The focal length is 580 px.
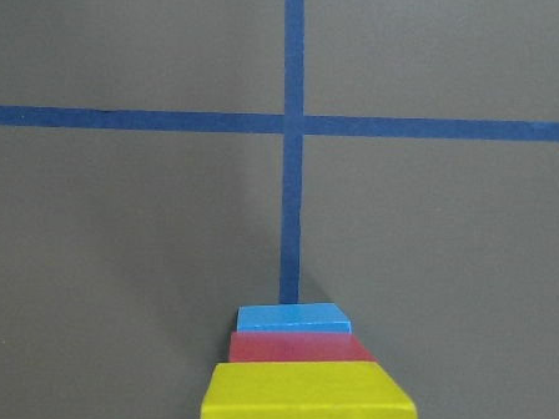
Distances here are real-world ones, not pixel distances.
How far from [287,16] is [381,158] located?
3.44 inches

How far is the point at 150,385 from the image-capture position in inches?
11.50

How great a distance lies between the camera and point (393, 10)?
0.968 feet

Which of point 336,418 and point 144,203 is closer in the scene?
point 336,418

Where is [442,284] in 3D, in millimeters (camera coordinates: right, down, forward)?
(82, 38, 298)

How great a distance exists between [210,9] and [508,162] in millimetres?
172

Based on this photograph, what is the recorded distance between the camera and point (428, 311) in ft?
0.976

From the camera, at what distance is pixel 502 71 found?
29.8 cm

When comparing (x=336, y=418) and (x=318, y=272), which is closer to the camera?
(x=336, y=418)

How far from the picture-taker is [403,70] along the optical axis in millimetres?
296

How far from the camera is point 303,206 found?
0.966 feet

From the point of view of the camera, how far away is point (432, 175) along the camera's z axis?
0.974 ft

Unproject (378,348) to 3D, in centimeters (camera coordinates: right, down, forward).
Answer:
(5.0, 7.0, 29.7)

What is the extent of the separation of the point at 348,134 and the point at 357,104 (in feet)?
0.053

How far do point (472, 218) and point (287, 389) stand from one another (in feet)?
0.575

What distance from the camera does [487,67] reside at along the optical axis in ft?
0.975

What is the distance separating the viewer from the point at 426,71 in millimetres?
296

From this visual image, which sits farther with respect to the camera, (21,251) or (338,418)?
(21,251)

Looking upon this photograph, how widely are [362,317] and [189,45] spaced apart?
6.45 inches

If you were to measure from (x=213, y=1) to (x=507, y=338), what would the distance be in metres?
0.227

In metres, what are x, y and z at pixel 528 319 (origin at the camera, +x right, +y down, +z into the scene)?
(0.126, 0.056, 0.299)
